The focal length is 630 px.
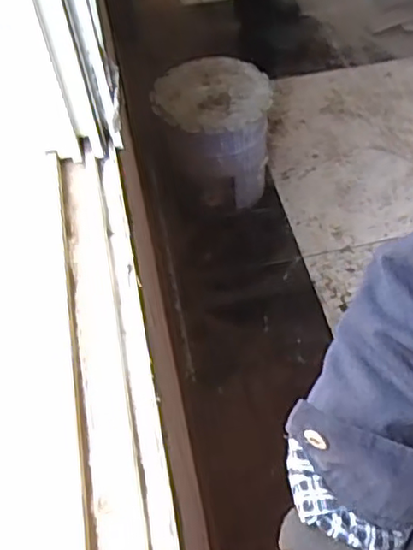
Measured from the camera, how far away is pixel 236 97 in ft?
4.972

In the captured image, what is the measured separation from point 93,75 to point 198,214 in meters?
0.955

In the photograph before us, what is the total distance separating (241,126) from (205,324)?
474 mm

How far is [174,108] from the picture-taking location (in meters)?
1.547

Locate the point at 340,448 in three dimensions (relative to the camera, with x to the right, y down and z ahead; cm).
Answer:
(7.0, 9.0, 32.1)

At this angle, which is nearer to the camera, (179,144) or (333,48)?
(179,144)

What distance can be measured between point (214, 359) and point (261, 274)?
10.42 inches

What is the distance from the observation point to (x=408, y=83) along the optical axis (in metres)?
2.004

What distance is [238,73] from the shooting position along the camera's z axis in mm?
1553

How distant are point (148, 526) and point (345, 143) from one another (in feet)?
4.955

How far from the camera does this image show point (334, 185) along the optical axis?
173.8cm

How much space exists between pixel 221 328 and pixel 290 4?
4.095 ft

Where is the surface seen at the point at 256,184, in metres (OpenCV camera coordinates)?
(0.132, -0.237, 1.641)

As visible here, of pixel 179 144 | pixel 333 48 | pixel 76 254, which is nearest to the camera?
pixel 76 254

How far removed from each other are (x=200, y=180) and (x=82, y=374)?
41.11 inches

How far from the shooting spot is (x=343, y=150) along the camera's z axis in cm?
180.0

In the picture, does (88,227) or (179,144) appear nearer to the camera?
(88,227)

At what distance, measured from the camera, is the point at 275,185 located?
1739 mm

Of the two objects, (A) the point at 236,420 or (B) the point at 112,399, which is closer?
(B) the point at 112,399

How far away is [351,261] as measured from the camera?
1.570m

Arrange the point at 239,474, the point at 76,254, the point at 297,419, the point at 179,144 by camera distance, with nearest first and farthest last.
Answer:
the point at 297,419, the point at 76,254, the point at 239,474, the point at 179,144

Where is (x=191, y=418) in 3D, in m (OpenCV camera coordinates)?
(-0.029, 0.309, 1.366)

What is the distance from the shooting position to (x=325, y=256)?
5.224 ft
